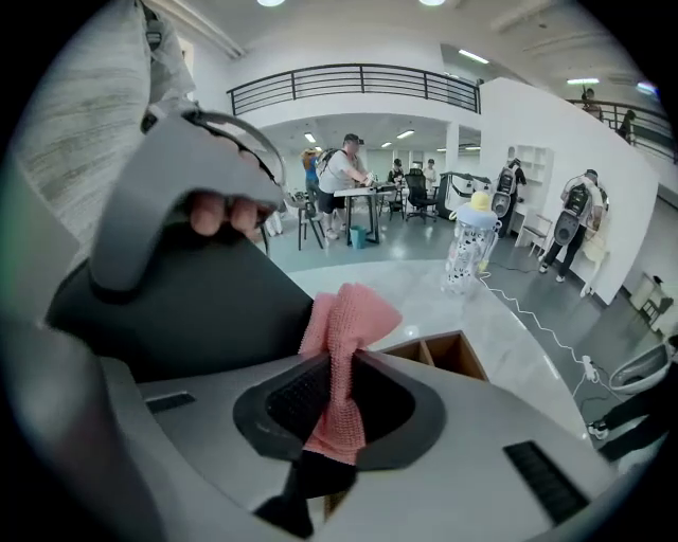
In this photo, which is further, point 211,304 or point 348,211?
point 348,211

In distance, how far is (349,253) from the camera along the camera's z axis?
2.155m

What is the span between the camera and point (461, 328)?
0.918ft

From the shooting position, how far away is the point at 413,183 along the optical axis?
2984mm

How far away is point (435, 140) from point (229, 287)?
657.7 centimetres

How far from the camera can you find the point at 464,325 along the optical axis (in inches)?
11.19

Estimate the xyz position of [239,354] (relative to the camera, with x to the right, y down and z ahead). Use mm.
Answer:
(-59, 47, 77)

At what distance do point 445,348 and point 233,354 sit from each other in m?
0.215

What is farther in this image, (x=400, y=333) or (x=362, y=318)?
(x=400, y=333)

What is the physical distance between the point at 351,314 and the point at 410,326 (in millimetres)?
259

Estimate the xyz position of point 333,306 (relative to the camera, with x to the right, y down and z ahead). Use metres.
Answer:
(-0.007, 0.023, 0.108)

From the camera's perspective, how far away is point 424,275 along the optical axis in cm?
44.1

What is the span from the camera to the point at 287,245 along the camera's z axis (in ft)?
8.414

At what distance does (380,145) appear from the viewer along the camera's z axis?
4.765m

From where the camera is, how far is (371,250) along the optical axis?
7.220ft

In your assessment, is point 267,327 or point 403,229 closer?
point 267,327

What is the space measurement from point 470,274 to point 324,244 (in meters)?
2.275
